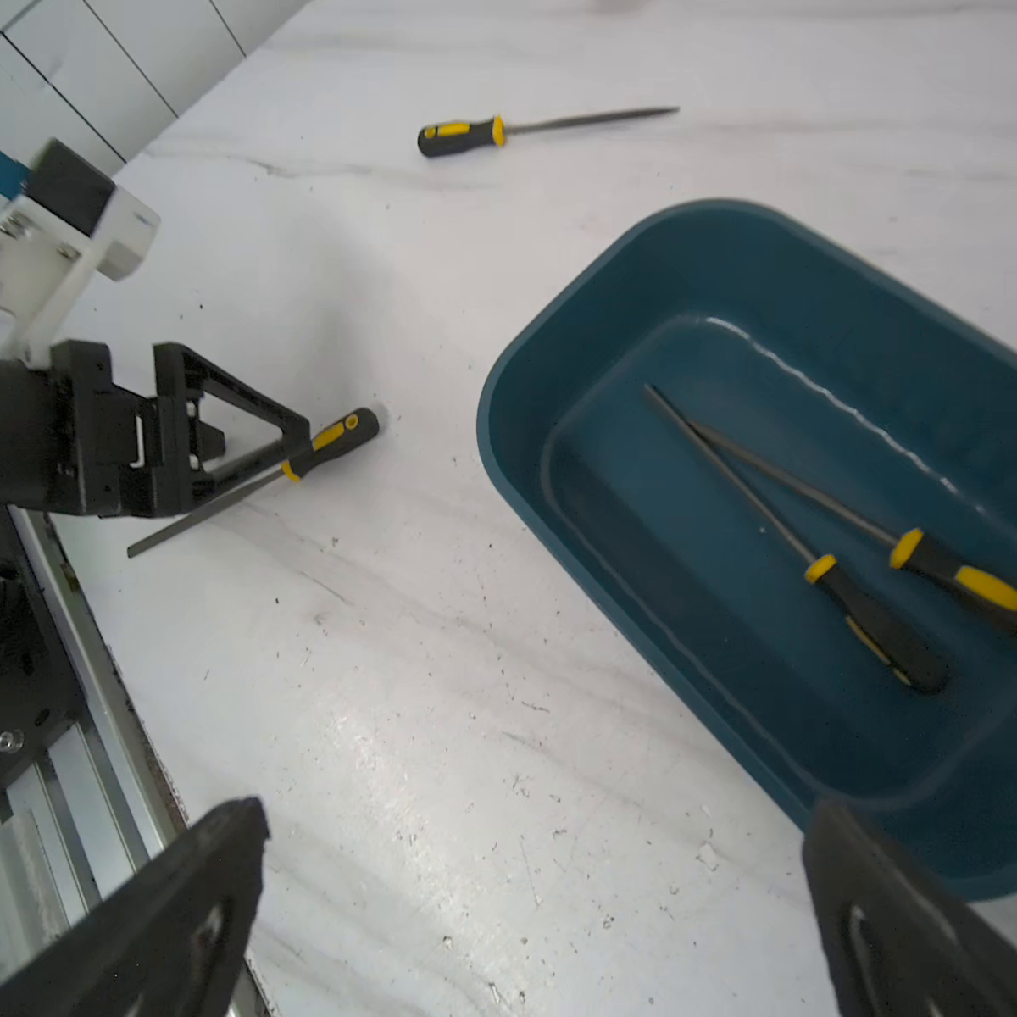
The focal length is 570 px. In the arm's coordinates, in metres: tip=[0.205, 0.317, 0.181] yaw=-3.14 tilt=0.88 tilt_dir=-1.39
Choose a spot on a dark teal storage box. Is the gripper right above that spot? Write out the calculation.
Dark teal storage box: at (786, 344)
Spot straight below the gripper: (621, 793)
Error right in the picture ≈ 0.092 m
Error up in the picture ≈ 0.192 m
Picture right, in the arm's axes = (cos(yaw), sin(yaw)) = (cos(-3.14), sin(-3.14)) = (-1.000, -0.002)
Picture up, in the arm's axes = (-sin(yaw), cos(yaw)) = (0.002, -1.000)
Move = error right × picture right + error up × picture up = 0.092 × (-1.000, -0.002) + 0.192 × (0.002, -1.000) = (-0.092, -0.192) m
Goal = tip + move = (0.205, 0.317) + (-0.092, -0.192) = (0.113, 0.125) m
Length of the move = √((-0.092)² + (-0.192)²) = 0.213 m
Lined up (within 0.02 m)? 0.213 ≥ 0.02, so no
